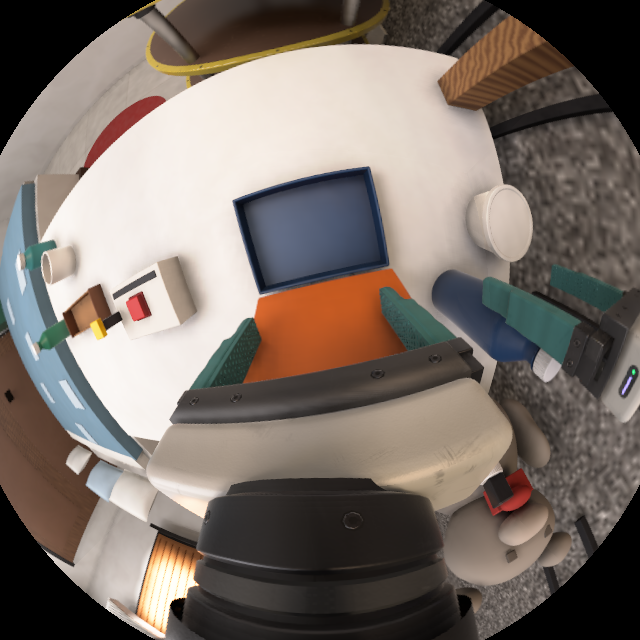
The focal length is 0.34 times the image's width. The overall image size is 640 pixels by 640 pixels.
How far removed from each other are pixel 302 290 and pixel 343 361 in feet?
0.353

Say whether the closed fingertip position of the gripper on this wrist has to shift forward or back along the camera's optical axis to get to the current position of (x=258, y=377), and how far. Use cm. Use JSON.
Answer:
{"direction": "back", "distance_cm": 1.8}

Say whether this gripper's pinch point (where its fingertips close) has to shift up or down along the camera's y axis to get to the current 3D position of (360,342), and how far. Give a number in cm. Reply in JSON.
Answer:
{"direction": "down", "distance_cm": 2.2}

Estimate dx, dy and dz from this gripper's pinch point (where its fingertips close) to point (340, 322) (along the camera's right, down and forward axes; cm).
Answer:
(2.0, 0.6, 0.6)

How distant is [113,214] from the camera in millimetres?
218

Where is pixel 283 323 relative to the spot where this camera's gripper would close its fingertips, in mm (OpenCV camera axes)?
(-33, 8, 22)

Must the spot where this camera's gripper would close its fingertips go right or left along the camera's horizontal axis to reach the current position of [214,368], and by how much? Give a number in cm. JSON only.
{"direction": "left", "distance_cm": 6.0}

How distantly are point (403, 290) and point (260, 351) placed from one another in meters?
0.149

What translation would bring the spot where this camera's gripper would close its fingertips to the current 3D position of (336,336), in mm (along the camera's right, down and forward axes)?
(16, 18, -4)

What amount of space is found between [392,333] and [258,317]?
13.5cm

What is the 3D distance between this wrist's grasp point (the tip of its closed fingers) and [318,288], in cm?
5.9

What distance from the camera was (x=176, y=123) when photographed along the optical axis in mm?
172

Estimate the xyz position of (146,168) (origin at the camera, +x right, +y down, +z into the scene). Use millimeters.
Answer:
(-265, -232, 196)

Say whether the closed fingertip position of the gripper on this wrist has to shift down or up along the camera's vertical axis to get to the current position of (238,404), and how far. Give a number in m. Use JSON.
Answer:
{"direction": "down", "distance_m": 0.034}

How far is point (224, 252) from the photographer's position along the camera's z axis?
259 millimetres

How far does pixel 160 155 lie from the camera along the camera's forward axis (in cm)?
19.1

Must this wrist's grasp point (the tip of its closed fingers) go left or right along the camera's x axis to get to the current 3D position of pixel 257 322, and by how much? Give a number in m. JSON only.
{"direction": "left", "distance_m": 0.062}

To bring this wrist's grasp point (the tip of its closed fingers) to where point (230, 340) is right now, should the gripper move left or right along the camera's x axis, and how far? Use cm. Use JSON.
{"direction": "left", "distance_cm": 6.2}

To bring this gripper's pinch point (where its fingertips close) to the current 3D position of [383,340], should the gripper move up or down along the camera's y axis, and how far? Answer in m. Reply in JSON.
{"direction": "down", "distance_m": 0.021}

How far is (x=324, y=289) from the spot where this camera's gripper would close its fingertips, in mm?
55
